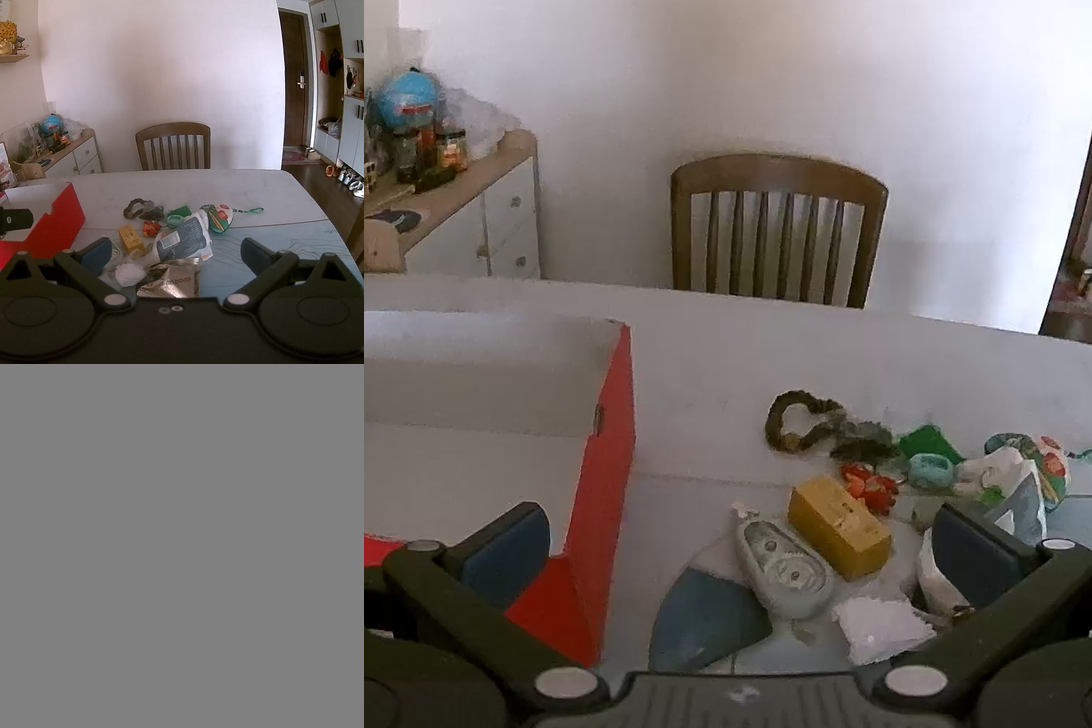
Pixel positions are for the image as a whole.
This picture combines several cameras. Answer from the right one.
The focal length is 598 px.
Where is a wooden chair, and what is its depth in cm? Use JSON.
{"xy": [776, 228], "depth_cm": 126.3}
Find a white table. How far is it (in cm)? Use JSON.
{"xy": [827, 344], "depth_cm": 61.7}
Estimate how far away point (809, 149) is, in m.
1.223
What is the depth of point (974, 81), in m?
1.122
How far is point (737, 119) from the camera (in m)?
1.191
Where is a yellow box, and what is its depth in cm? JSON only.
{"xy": [838, 526], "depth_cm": 36.9}
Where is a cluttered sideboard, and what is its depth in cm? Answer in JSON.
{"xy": [462, 208], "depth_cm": 89.4}
